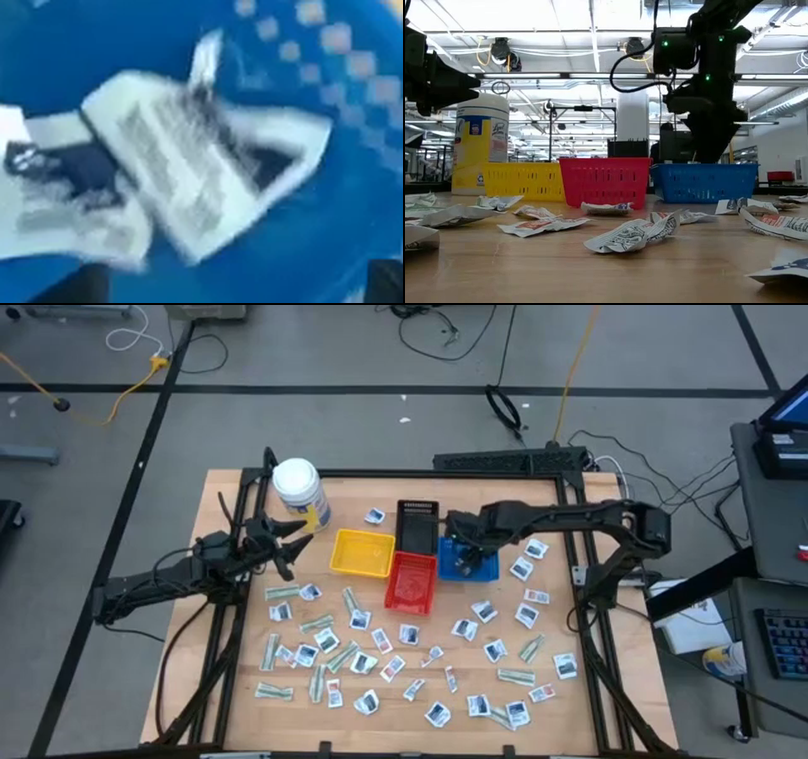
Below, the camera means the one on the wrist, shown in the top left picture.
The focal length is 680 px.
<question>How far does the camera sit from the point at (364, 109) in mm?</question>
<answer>145</answer>
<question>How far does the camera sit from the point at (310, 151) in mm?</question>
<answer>167</answer>
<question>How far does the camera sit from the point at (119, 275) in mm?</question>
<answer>170</answer>
